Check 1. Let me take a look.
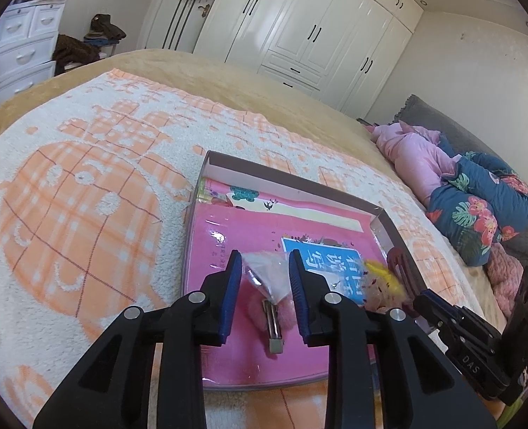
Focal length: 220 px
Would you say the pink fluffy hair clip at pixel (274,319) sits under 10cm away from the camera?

No.

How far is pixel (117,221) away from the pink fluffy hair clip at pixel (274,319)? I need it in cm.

Approx. 15.2cm.

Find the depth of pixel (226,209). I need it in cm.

Approx. 23.2cm.

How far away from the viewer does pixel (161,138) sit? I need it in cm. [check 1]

Approx. 27.0cm.

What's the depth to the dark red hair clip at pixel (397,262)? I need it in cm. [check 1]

Approx. 26.5cm.

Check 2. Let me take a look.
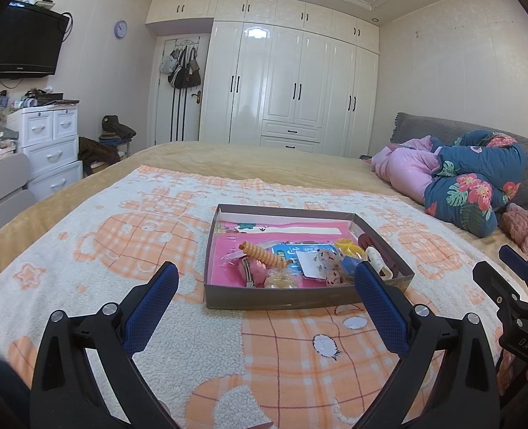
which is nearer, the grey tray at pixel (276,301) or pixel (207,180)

The grey tray at pixel (276,301).

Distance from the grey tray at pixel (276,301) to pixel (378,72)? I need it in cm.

Approx. 338.9cm.

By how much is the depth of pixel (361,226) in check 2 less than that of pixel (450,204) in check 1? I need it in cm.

11.7cm.

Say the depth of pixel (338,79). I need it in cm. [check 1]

Approx. 217.8cm.

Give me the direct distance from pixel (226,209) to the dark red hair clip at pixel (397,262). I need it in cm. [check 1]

Approx. 24.8cm.

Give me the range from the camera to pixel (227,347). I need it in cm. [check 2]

Approx. 18.1cm.

